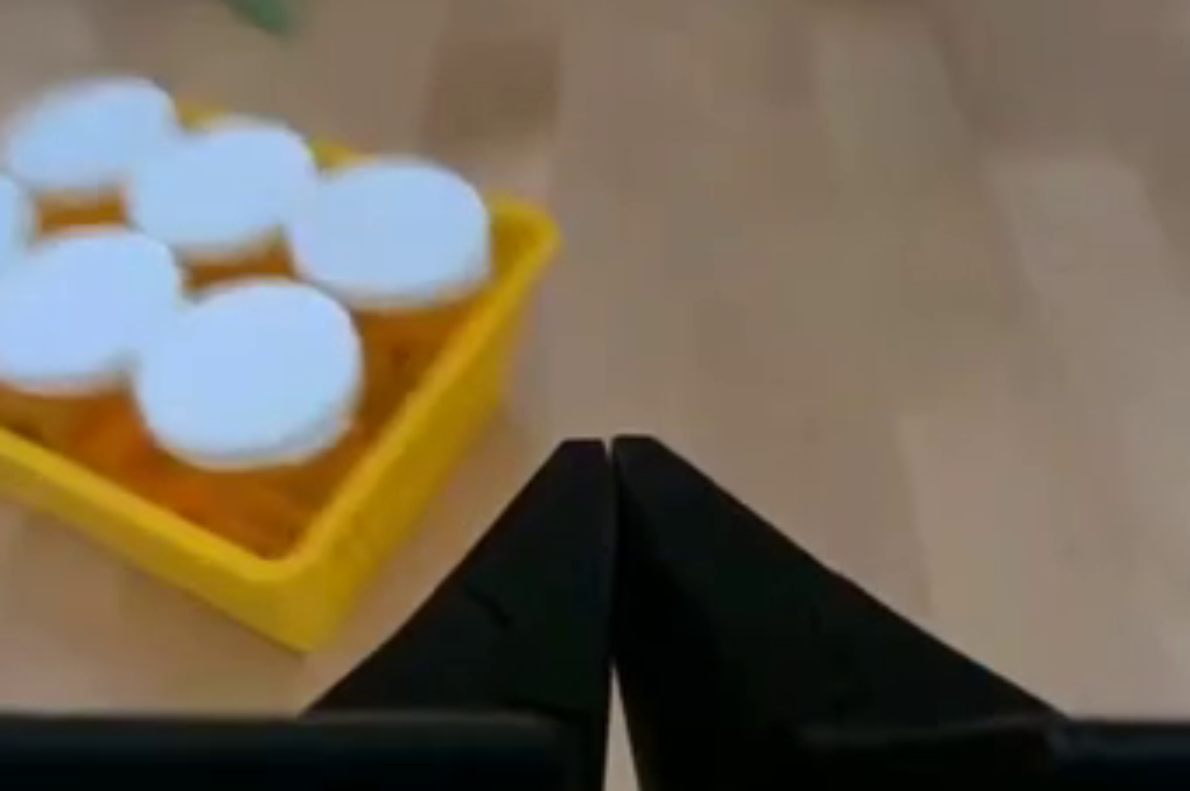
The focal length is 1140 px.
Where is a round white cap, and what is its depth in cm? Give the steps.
Pixel: (82, 306)
Edge pixels: (6, 383), (150, 240)
Span in pixels = √((150 − 6)² + (383 − 240)²) = 203 px
True span ≈ 4.4 cm
Depth = focal length × true span ÷ span in pixels = 1140 × 4.4 ÷ 203 = 24.7 cm
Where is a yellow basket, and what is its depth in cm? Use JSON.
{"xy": [292, 593], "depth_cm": 21.3}
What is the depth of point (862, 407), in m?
0.294
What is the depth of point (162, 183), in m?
0.265
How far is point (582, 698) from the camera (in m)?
0.060
